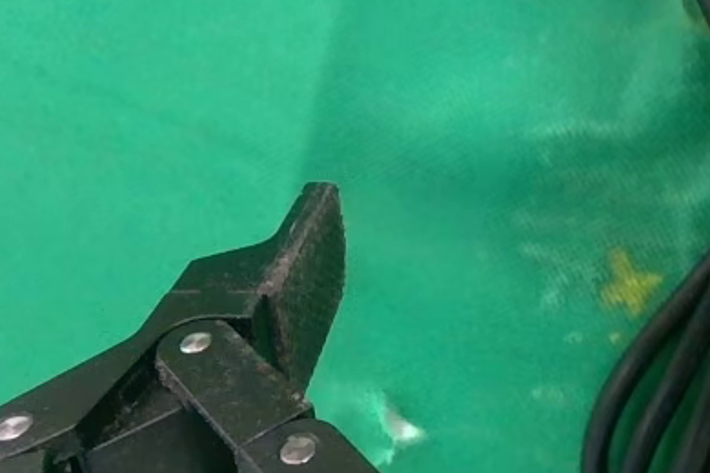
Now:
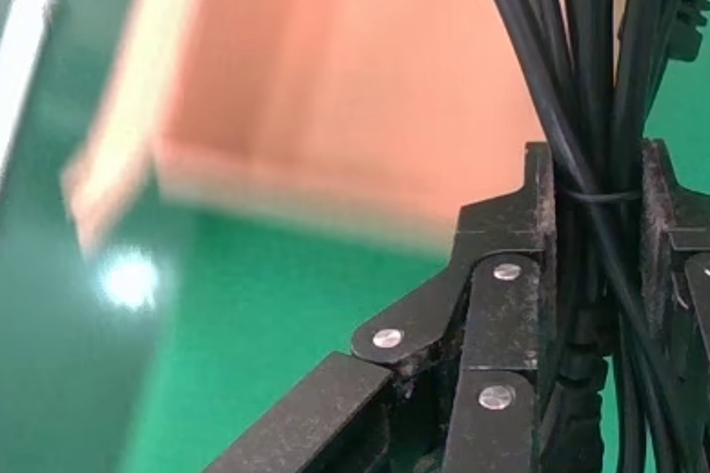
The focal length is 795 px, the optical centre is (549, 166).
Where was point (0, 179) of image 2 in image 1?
out of view
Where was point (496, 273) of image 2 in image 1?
on the gripper
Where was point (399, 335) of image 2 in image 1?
on the gripper
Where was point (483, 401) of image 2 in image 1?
on the gripper
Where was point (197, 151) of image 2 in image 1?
out of view
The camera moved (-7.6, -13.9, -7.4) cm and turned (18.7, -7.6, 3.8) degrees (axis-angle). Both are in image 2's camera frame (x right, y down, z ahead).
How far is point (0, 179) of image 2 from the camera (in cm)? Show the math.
In image 1: out of view, so can't triangulate
Estimated depth ≈ 131.6 cm
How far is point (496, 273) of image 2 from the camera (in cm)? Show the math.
In image 1: it moves with the camera, so can't triangulate
Estimated depth ≈ 12.1 cm
